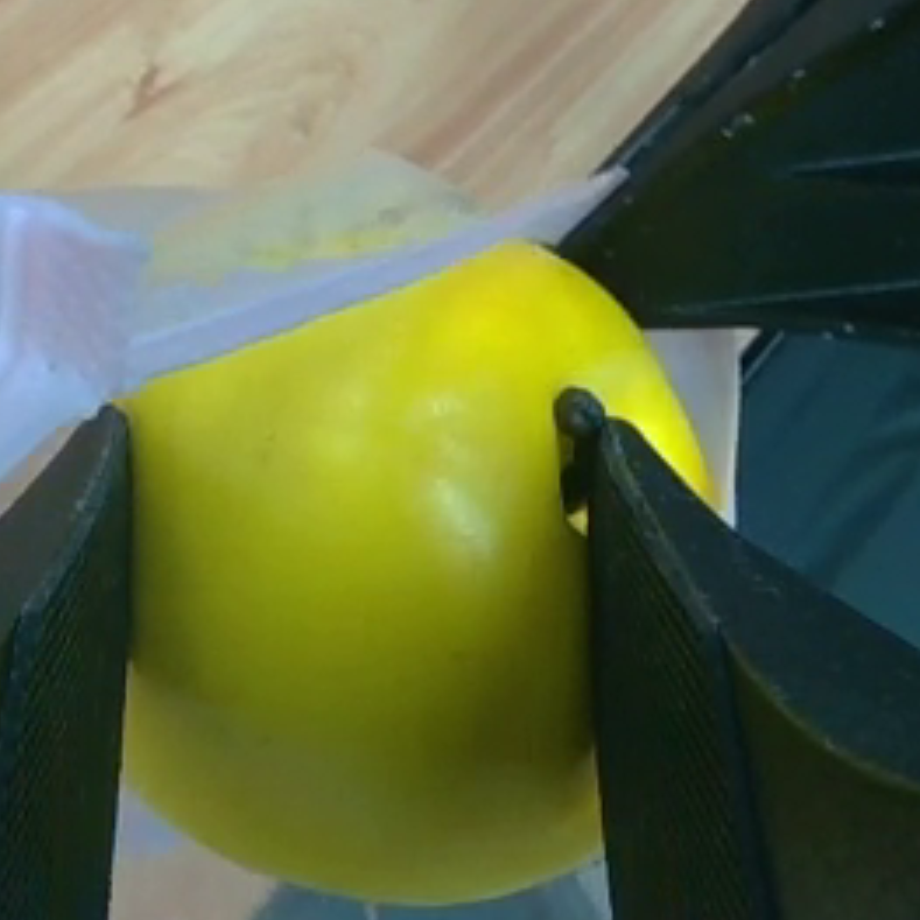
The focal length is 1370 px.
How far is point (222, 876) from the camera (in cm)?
37.3
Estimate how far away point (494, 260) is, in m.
0.149
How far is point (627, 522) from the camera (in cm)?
11.5
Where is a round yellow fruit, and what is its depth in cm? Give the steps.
Position in the image: (365, 627)
Endpoints: (421, 285), (421, 900)
Span in the image = 900 − 285 = 615 px
Actual span ≈ 6.2 cm
Depth = focal length × actual span / span in the image = 1370 × 6.2 / 615 = 13.8 cm
